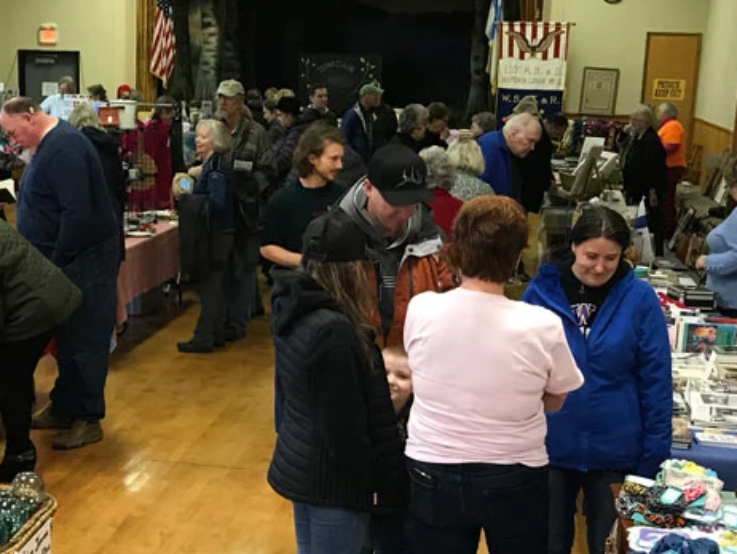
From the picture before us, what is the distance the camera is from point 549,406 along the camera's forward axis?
9.47ft

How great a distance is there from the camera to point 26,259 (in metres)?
4.96

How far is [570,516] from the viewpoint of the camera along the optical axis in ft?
11.5

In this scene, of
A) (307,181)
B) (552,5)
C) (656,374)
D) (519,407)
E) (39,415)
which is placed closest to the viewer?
(519,407)

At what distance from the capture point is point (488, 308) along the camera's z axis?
2759mm

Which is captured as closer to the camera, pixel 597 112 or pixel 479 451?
pixel 479 451

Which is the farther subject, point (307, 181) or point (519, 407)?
point (307, 181)

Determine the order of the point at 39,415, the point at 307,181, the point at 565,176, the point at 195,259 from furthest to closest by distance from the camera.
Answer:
the point at 565,176, the point at 195,259, the point at 39,415, the point at 307,181

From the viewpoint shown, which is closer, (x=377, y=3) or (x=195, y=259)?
(x=195, y=259)

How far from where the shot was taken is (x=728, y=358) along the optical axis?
5174 millimetres

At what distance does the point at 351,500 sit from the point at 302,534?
0.78 ft

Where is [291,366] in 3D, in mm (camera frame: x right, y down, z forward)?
(-199, 229, 3027)

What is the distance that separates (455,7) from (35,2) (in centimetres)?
560

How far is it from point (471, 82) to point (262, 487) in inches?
469

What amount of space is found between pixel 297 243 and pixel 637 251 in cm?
318

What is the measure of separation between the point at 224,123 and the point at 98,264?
2.39 m

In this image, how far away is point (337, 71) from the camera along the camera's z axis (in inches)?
655

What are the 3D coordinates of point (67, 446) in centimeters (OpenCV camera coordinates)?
(-147, 82, 567)

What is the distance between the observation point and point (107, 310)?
5.82m

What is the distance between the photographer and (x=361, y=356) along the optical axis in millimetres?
2994

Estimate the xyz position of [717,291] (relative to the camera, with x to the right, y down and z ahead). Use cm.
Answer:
(165, 8, 586)

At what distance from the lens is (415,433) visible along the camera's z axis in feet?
9.44

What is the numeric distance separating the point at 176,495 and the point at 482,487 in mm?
2667
